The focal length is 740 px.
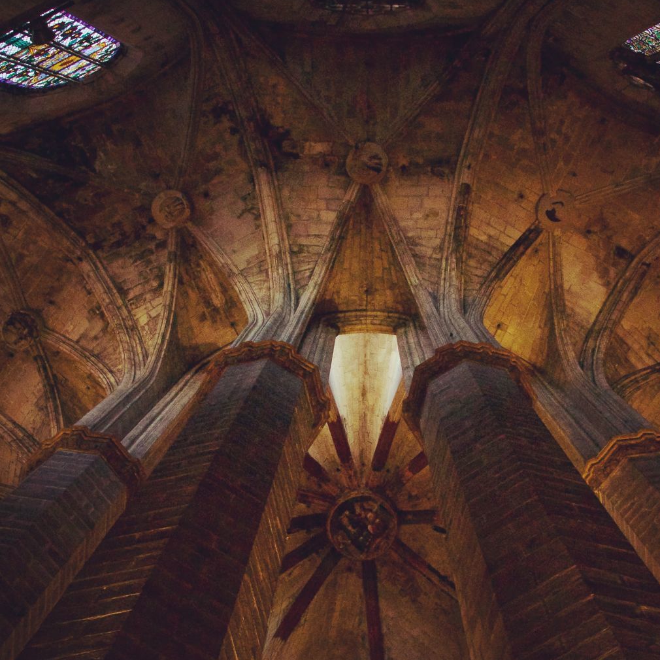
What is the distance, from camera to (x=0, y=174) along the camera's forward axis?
11135 mm

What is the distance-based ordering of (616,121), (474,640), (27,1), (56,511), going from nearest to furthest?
1. (474,640)
2. (56,511)
3. (27,1)
4. (616,121)

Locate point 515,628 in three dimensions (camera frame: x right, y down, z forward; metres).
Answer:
(0.94, 1.50, 3.62)

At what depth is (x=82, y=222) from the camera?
11.6 metres

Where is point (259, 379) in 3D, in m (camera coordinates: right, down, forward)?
(-0.65, 0.46, 6.83)

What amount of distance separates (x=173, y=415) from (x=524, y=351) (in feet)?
16.9

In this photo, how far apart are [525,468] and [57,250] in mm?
8960

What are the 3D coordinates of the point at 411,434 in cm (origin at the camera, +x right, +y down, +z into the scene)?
(141, 181, 1260)

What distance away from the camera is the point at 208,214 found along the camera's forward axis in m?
11.5

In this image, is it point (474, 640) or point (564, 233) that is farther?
point (564, 233)

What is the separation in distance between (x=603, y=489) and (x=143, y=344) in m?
6.65

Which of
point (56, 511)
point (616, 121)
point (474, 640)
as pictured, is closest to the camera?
point (474, 640)

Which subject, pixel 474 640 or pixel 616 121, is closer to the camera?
pixel 474 640

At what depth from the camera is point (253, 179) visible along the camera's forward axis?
448 inches

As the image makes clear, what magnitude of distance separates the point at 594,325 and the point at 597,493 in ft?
14.4

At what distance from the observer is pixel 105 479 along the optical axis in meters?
7.01

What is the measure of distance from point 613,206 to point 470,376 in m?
5.65

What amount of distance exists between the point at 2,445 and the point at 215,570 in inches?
360

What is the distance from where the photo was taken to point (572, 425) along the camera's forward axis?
7.98m

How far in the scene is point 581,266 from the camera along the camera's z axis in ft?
36.2

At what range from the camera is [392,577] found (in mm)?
12463

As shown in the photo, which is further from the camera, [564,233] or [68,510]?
[564,233]

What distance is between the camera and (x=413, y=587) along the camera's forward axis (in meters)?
12.3
